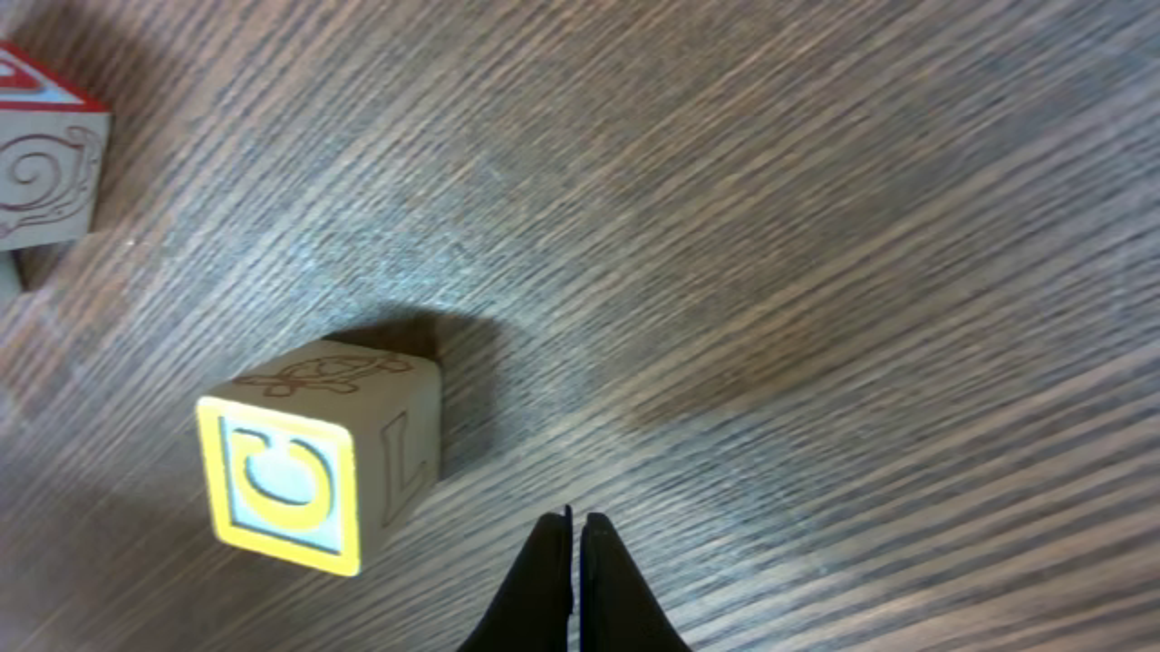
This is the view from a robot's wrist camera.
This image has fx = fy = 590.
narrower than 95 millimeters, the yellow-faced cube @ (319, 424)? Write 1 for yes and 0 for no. 1
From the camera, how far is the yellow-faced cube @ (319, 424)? 90 millimeters.
